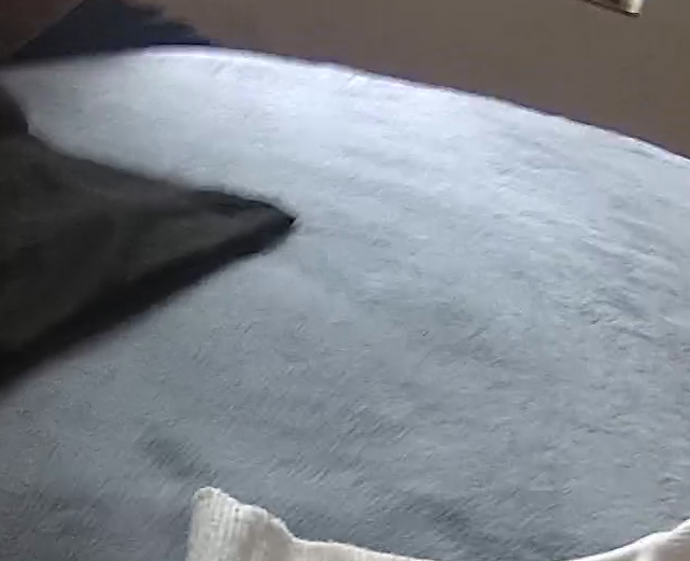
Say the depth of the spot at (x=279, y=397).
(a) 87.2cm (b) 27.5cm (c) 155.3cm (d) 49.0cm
(b) 27.5cm
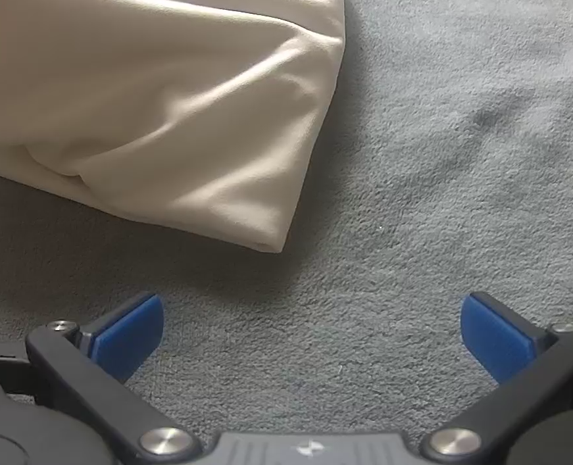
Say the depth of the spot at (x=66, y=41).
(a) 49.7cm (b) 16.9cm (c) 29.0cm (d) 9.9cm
(b) 16.9cm
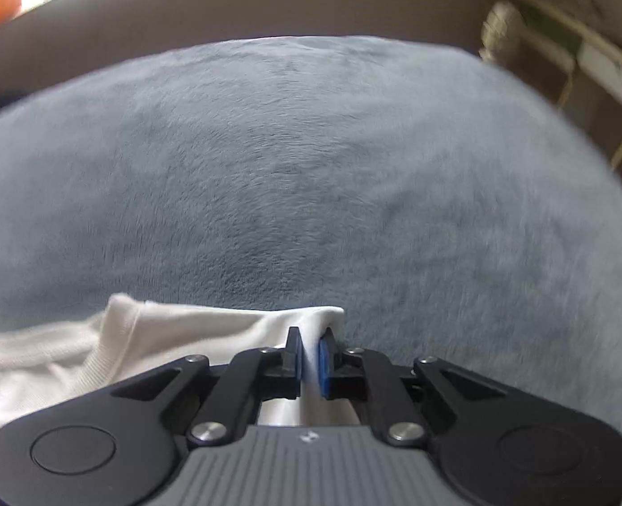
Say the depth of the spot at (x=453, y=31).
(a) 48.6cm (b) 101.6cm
(b) 101.6cm
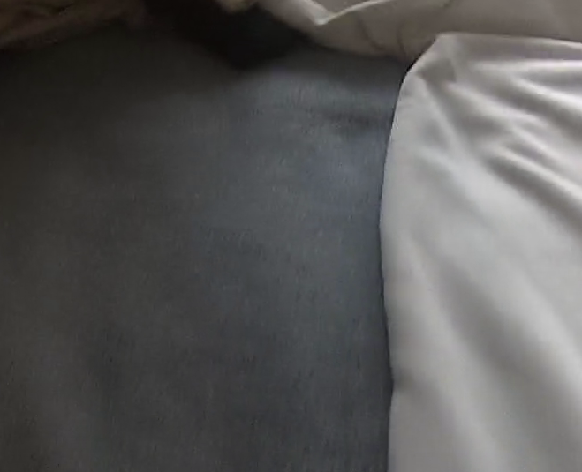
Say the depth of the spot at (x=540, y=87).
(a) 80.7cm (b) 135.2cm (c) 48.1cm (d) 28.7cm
(d) 28.7cm
